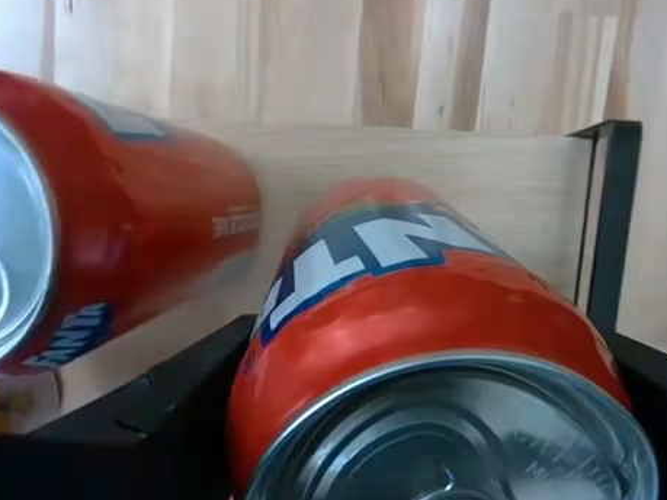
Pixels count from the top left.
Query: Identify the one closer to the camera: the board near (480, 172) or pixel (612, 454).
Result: pixel (612, 454)
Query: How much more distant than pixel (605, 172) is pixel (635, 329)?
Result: 176mm
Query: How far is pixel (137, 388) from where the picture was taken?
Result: 71mm
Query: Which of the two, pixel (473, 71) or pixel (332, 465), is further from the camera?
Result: pixel (473, 71)
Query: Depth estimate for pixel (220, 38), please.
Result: 344mm
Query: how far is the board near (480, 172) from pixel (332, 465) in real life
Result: 156mm
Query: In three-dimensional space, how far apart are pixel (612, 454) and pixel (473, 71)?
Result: 311mm
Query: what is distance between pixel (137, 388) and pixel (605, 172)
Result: 157mm
